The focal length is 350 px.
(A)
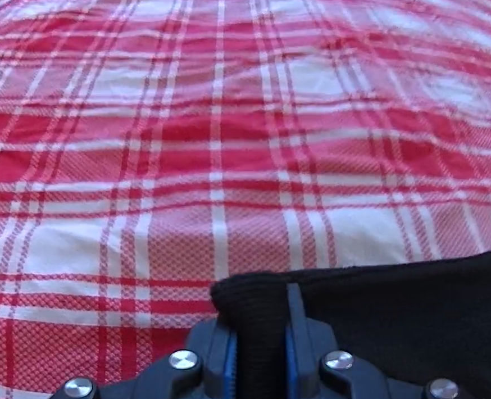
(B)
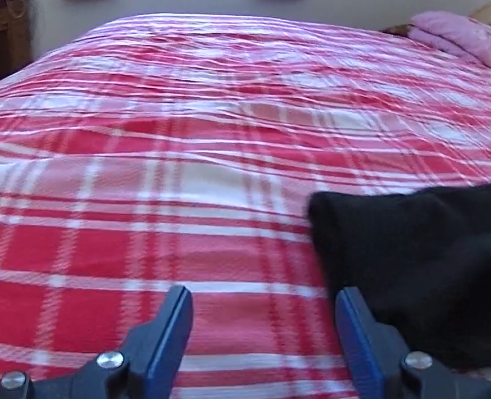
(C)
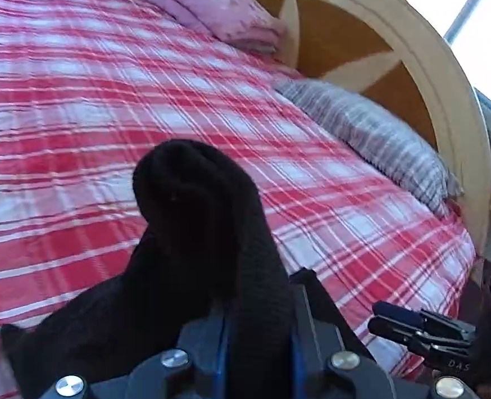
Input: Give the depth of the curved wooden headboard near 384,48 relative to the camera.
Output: 41.1 inches
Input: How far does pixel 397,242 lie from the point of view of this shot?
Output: 19.9 inches
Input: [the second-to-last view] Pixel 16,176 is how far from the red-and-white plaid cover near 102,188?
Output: 2.4 inches
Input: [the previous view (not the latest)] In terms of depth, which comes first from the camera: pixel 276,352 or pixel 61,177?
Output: pixel 276,352
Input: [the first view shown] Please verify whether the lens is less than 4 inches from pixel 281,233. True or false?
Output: false
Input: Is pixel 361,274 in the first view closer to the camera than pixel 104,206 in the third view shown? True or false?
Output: true
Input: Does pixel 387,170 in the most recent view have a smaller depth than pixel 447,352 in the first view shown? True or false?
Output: false
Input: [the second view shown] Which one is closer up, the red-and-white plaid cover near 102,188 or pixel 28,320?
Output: pixel 28,320
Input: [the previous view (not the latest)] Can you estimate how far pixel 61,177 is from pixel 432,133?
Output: 14.7 inches
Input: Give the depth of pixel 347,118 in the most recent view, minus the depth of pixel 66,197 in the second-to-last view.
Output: 27.8 inches
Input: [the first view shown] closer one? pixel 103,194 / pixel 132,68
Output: pixel 103,194
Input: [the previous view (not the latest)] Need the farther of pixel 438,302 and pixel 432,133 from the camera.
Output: pixel 432,133
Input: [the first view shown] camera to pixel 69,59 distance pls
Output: 9.7 inches
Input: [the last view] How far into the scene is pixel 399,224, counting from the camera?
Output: 22.1 inches
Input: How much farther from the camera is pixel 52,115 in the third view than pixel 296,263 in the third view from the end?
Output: 9.5 inches
